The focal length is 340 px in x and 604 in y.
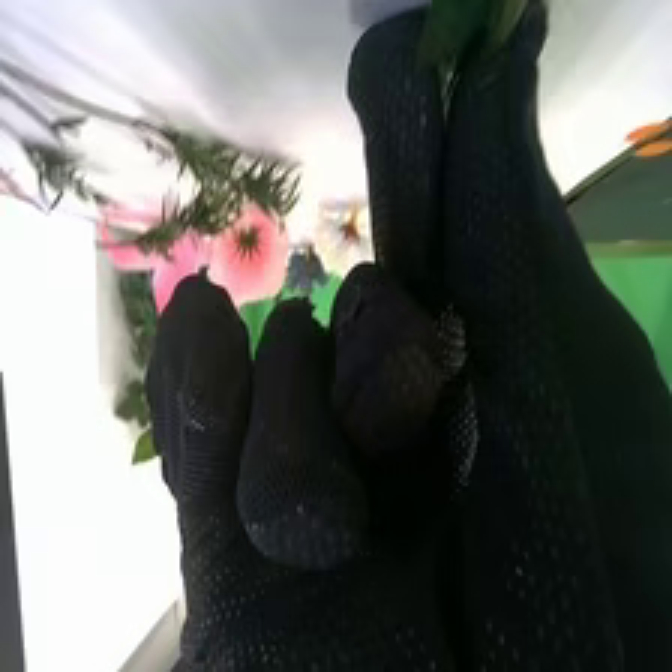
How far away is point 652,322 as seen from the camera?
110.4cm

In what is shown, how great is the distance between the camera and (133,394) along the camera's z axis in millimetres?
2872

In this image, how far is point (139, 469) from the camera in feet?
9.753
